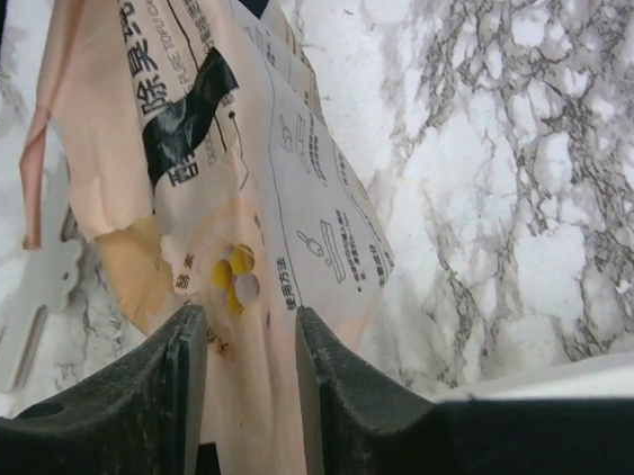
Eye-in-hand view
Would the hand remain short of the paper bag near (223, 212) following a 1 centimetre forward move along its axis? yes
How far should the hand move laterally to line up with the paper bag near (223, 212), in cm? Digits only. Positive means left. +0.8
